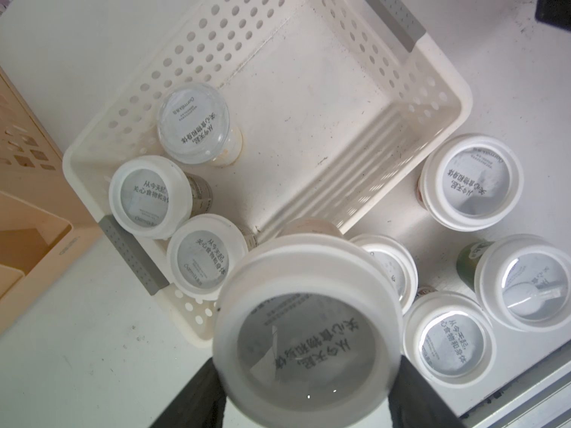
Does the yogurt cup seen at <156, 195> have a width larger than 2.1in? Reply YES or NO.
YES.
